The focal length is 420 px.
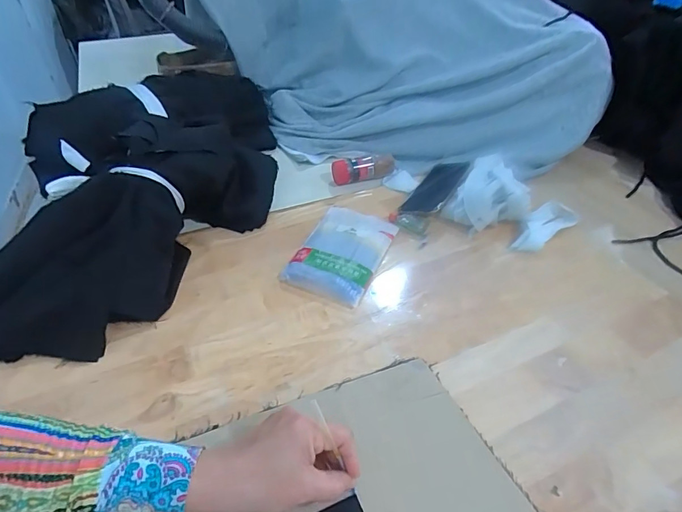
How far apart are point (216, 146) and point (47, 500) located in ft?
1.574

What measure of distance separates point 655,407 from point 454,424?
8.42 inches

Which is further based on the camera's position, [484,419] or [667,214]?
[667,214]

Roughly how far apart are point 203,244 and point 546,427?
19.35 inches

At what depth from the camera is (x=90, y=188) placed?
531mm

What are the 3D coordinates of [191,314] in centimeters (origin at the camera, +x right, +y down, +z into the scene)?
(-18.6, 7.2, 52.3)

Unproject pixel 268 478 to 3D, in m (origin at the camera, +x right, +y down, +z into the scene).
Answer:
(-0.052, 0.161, 0.305)

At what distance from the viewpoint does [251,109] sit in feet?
2.839

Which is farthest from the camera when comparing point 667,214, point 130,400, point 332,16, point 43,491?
point 332,16

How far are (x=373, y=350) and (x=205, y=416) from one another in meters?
0.189

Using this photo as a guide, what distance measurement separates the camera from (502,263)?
1.946 feet

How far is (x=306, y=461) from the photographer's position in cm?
31.8

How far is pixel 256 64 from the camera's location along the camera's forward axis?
964mm

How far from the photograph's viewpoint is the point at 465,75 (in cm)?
78.8

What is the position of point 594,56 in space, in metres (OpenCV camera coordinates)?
(0.471, -0.370, 0.784)

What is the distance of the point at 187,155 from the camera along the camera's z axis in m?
0.588

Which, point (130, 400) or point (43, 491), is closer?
point (43, 491)

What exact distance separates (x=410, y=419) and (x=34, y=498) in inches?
12.03

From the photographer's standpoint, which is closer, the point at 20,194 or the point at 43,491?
the point at 43,491

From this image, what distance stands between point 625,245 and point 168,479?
66.9 cm

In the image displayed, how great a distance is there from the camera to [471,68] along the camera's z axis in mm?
787

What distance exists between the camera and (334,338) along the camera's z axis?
0.495 meters

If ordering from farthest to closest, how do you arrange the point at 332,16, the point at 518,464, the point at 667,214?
the point at 332,16 > the point at 667,214 > the point at 518,464
